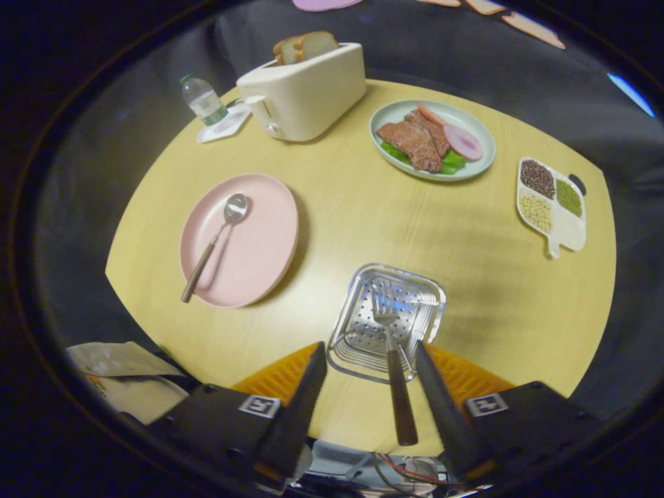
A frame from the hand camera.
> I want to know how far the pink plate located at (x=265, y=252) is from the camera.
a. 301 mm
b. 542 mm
a
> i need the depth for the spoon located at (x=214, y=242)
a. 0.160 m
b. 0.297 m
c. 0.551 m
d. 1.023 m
b
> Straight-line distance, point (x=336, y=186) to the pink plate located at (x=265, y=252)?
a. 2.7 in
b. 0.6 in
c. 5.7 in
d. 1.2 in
c
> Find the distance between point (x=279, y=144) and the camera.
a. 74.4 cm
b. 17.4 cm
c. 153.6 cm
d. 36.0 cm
d
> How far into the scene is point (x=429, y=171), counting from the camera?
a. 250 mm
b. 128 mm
a
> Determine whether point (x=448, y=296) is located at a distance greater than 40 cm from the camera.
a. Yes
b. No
b
